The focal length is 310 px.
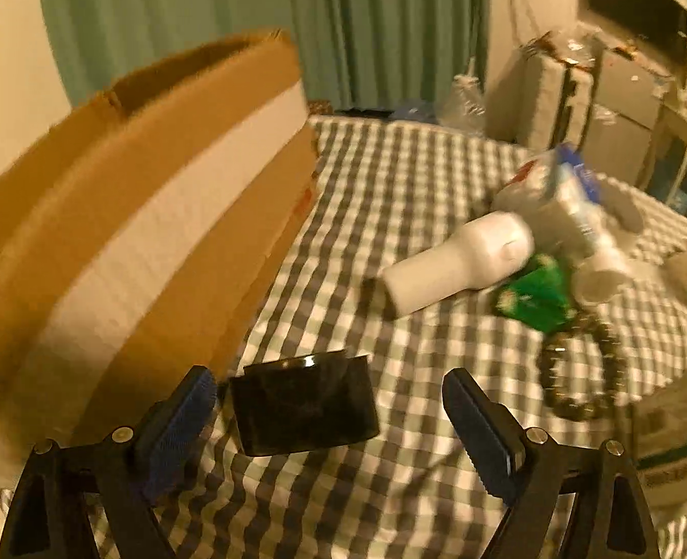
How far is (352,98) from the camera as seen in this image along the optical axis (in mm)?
1786

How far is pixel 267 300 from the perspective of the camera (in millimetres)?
219

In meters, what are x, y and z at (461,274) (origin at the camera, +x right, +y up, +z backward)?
(0.074, 0.003, -0.186)

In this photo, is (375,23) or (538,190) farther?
(375,23)

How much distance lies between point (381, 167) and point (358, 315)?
17.2cm

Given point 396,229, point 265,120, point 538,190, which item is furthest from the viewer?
point 396,229

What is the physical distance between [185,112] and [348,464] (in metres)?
0.183

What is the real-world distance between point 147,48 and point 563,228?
1015 millimetres

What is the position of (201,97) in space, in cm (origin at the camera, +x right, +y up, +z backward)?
(-5.8, 7.7, -10.6)

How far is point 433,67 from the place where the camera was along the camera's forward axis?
1.476 metres

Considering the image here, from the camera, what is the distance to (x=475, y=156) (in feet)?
1.000

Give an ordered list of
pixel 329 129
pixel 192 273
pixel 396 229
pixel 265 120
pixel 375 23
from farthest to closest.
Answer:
1. pixel 375 23
2. pixel 329 129
3. pixel 396 229
4. pixel 265 120
5. pixel 192 273

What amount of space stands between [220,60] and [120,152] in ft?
0.549

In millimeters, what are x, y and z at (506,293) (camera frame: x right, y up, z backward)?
(107, -9, -186)

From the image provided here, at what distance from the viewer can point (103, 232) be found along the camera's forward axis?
0.252 ft

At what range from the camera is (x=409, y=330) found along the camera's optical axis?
198mm

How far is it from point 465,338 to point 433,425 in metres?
0.060

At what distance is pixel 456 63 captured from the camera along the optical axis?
1.410 m

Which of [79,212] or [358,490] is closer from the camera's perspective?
[79,212]

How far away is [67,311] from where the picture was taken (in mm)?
67

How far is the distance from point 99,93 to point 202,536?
1.251ft

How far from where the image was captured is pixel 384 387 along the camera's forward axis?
0.581ft

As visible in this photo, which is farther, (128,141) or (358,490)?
(358,490)
